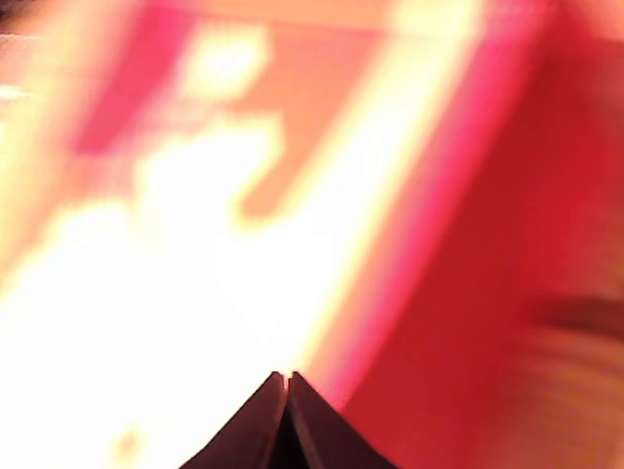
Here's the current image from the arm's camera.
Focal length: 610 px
hey which is further back, the spot at (344,464) or the spot at (613,34)

The spot at (613,34).

Compute the depth of the spot at (604,246) in camera coordinates.

9.1 inches.

From where the camera stands, is the spot at (613,365) or the spot at (276,399) closer?

The spot at (276,399).

Are the camera and the spot at (580,351) separated by more than 4 inches?

Yes.

What's the camera's distance to the spot at (563,320)?

9.0 inches.

Kindly provide the distance between the spot at (613,34) and the spot at (613,365).

5.2 inches.

